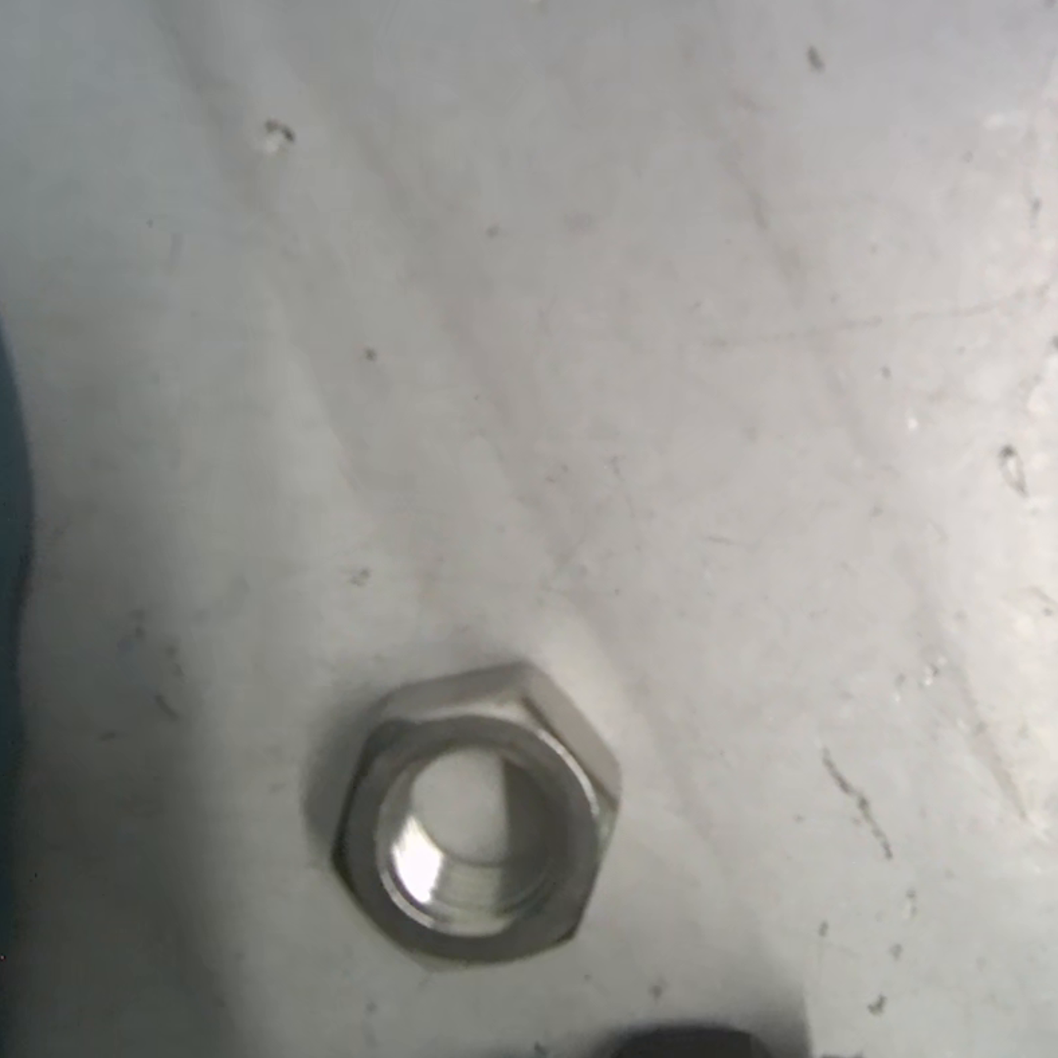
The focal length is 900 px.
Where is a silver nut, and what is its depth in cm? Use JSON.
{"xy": [484, 798], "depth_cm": 8.8}
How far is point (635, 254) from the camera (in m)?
0.08
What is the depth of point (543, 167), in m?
0.08
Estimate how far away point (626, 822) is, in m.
0.09
